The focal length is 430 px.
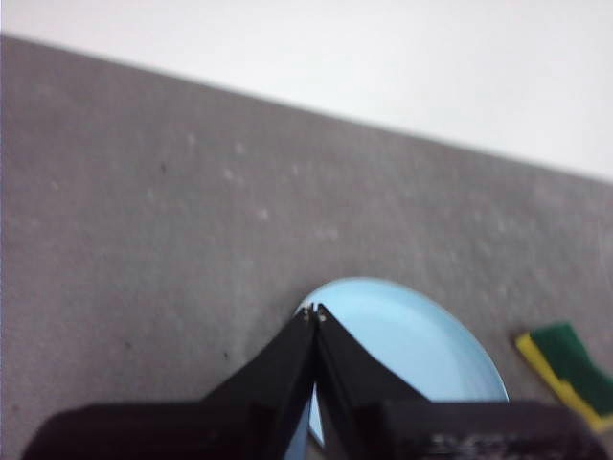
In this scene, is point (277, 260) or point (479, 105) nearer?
point (277, 260)

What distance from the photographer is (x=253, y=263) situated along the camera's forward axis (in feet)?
1.44

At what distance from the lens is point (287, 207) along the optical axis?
53.2 cm

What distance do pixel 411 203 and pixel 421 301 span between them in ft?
0.77

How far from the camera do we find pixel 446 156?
0.83 m

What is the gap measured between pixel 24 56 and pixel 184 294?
1.526 ft

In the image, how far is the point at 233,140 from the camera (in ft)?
2.01

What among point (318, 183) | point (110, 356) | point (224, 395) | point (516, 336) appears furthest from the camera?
point (318, 183)

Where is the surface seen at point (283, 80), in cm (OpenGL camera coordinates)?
(-5.3, 25.9, -74.7)

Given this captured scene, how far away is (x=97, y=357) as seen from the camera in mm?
312

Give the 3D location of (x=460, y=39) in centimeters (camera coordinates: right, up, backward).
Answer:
(25.3, 33.0, -75.5)

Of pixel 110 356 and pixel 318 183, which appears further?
pixel 318 183

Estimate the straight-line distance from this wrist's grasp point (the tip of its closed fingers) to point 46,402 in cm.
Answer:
23.9

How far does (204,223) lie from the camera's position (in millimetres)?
459

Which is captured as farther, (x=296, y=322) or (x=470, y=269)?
(x=470, y=269)

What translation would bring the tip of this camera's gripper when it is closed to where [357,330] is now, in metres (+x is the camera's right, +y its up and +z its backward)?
(0.041, -0.067, -0.277)

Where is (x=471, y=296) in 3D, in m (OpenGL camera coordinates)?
(0.189, -0.079, -0.522)

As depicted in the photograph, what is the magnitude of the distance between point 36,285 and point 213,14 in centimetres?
49.7

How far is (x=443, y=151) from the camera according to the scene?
846 millimetres

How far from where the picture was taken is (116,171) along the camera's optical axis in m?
0.48

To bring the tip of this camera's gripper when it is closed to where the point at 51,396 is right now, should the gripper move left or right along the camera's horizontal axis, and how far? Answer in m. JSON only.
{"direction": "left", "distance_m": 0.170}

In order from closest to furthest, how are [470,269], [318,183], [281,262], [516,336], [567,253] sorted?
[281,262] → [516,336] → [470,269] → [318,183] → [567,253]

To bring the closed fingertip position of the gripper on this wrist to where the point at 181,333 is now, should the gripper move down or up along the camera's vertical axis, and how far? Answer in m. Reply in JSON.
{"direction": "down", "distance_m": 0.056}

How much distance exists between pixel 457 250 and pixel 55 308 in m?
0.47

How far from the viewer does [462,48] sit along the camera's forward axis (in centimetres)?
76.7

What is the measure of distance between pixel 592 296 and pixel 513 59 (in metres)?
0.44

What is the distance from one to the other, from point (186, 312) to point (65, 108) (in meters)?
0.34
